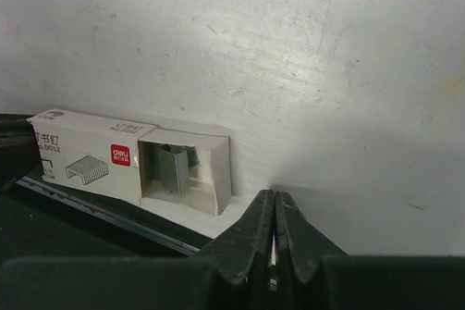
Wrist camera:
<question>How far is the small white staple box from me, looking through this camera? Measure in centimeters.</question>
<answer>14.3</answer>
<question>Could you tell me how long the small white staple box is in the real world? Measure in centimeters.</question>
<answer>8.4</answer>
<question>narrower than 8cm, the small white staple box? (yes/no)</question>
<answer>Yes.</answer>
